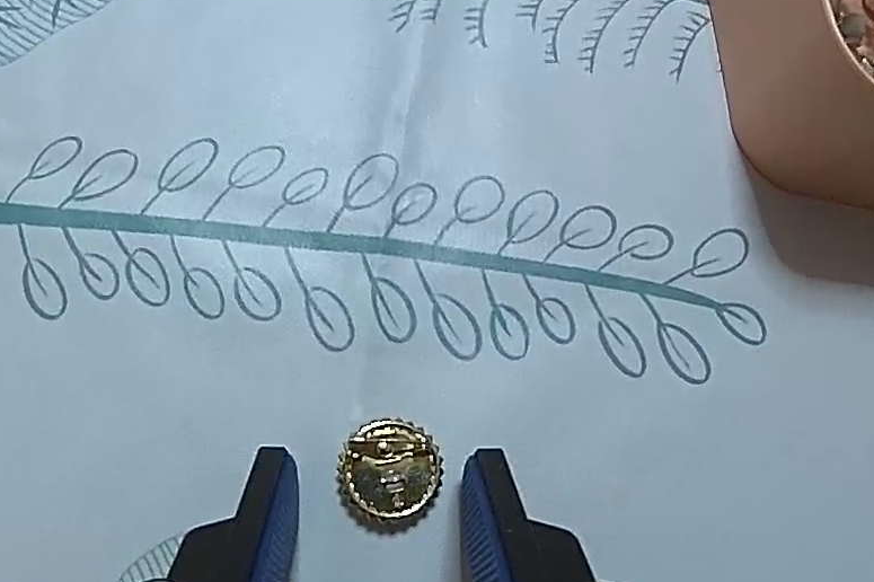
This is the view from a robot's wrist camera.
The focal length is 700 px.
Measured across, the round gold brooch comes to 20 mm.
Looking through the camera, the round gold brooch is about 127 mm away.
